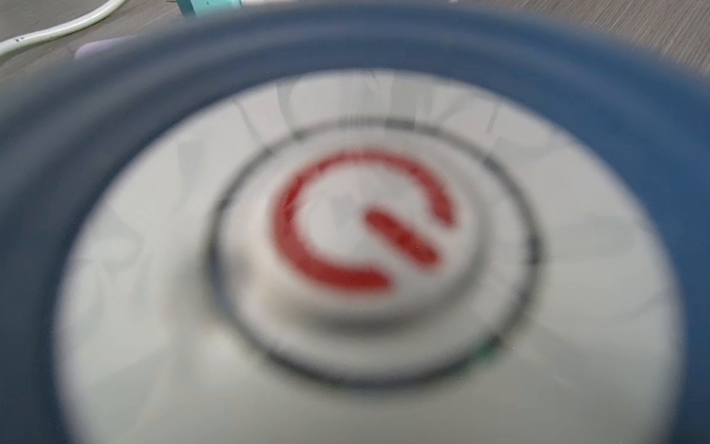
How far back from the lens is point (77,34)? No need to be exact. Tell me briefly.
Maybe 31 centimeters.
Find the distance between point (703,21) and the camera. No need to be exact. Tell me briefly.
The depth is 31 centimeters.
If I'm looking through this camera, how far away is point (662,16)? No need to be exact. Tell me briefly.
Looks like 31 centimeters.
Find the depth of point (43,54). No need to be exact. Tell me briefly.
About 29 centimeters.
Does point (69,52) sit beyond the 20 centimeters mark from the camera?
yes
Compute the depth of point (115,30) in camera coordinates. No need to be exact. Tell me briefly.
31 centimeters from the camera.
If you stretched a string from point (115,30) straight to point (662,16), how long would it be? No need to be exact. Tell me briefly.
I get 42 centimeters.
